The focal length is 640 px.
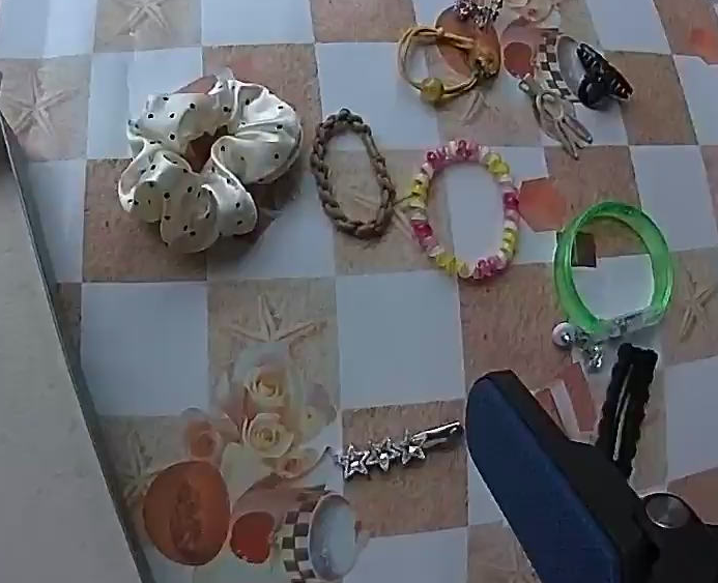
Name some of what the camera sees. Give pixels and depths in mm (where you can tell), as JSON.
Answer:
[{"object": "brown braided band", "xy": [352, 175]}, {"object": "green bangle", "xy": [610, 262]}, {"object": "pink-yellow bead bracelet", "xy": [466, 210]}, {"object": "star clip", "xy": [394, 454], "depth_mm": 310}, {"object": "cream dotted scrunchie", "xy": [207, 170], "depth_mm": 292}]

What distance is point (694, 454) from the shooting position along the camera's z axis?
33.9 centimetres

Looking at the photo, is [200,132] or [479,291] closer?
[200,132]

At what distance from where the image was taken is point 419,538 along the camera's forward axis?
1.003ft

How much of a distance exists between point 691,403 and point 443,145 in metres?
0.215

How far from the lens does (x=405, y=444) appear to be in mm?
312

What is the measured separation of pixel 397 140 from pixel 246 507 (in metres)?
0.203

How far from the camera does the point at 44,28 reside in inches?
12.26

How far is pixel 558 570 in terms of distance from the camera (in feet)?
0.287

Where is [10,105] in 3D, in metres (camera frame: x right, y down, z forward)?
(-0.188, -0.100, 0.300)

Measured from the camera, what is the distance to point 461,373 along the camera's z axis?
0.323m

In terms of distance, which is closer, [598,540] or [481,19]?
[598,540]

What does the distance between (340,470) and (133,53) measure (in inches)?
9.77

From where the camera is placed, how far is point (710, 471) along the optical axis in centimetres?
34.0

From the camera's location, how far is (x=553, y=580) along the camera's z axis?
0.089m

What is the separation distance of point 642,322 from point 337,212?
18.8cm

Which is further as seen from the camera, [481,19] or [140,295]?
[481,19]

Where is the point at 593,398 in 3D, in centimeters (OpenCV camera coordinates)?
(13.1, 6.1, 33.4)
